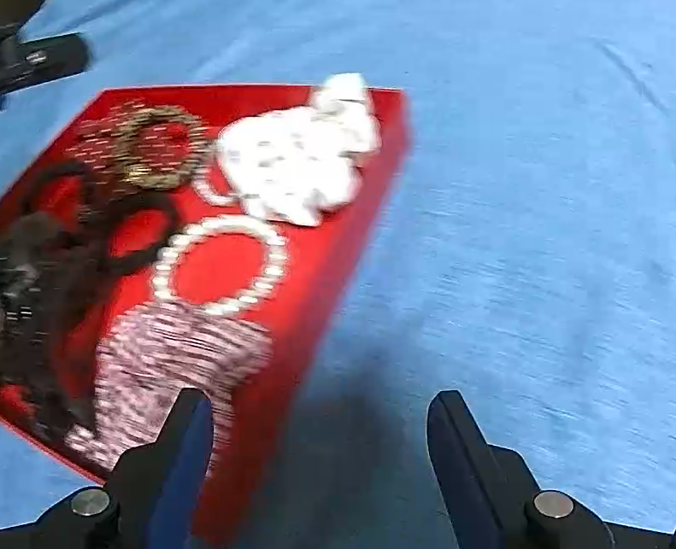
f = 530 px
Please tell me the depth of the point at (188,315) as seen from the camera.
19.7 cm.
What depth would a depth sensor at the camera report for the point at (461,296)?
22.2 cm.
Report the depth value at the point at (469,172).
26.9 cm.
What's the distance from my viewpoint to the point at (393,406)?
19.6 cm.
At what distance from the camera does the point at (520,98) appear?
30.0 cm.
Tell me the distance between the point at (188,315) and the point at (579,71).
29.0 cm.
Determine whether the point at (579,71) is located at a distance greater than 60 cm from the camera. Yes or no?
No.
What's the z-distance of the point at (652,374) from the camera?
17.9 cm.
